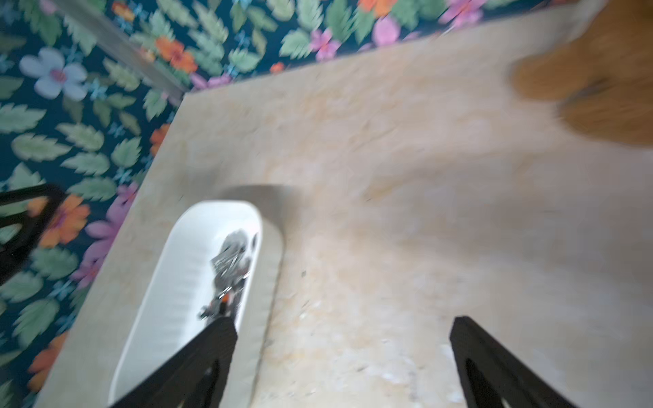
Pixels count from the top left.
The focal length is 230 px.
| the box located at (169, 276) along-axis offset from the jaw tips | 18 centimeters |
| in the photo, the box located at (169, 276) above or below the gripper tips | above |
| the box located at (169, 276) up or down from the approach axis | down |
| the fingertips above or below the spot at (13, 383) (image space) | above |
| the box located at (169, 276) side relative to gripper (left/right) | left |
